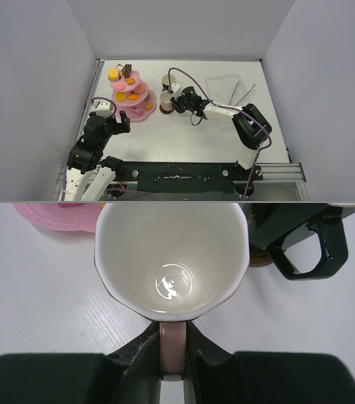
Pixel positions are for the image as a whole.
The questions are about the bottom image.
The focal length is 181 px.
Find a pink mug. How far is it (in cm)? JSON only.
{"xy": [172, 257], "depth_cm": 13.4}
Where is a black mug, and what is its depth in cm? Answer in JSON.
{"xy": [292, 228], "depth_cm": 13.6}
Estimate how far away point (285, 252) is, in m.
0.220
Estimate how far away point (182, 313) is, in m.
0.088
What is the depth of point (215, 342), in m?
0.209
